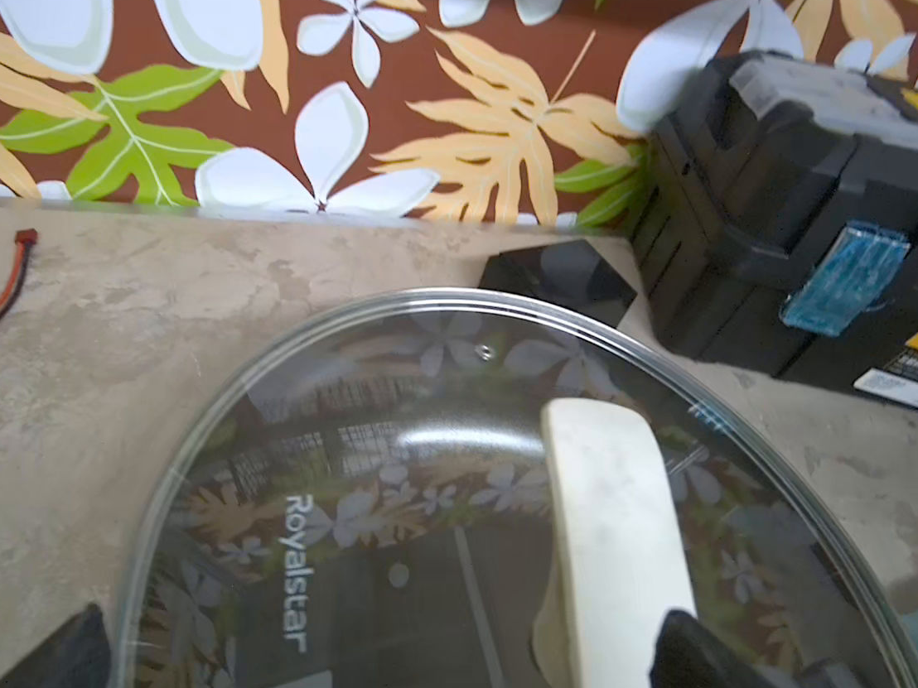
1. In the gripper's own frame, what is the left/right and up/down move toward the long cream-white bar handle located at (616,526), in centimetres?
right: 7 cm and down: 4 cm
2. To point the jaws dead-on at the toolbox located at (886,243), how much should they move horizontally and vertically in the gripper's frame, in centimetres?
right: 32 cm and down: 3 cm
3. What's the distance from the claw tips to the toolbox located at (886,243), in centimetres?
43 cm
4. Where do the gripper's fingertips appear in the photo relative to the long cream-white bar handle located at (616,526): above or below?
below
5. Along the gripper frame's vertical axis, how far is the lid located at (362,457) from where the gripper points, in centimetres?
down: 11 cm
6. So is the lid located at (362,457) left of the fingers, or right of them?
left
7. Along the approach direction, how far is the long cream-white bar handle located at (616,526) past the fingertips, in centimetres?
6 cm
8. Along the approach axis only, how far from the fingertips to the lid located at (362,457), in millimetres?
178 mm
